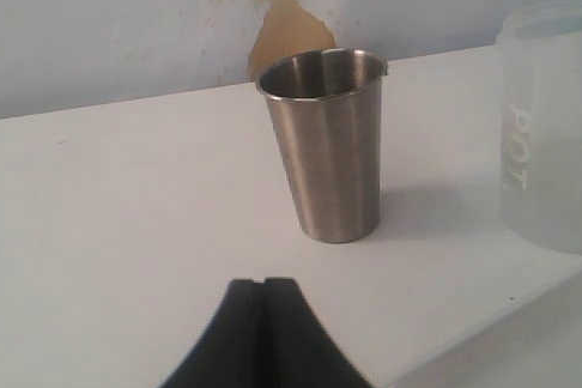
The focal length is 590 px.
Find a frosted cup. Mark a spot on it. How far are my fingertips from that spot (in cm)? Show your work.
Where the fingertips would meet: pixel (260, 311), depth ≈ 12.0 cm
Frosted cup: pixel (569, 52), depth ≈ 34.9 cm
Forward = object depth - fingertip depth = 34.9 - 12.0 = 22.9 cm
Right of the fingertips ≈ 18.4 cm
Down from the fingertips ≈ -9.2 cm
Total distance = sqrt(forward^2 + right^2 + down^2) = sqrt(22.9^2 + 18.4^2 + (-9.2)^2) = 30.8 cm
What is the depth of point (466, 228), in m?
0.435
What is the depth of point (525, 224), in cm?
40.8
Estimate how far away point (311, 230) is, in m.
0.447
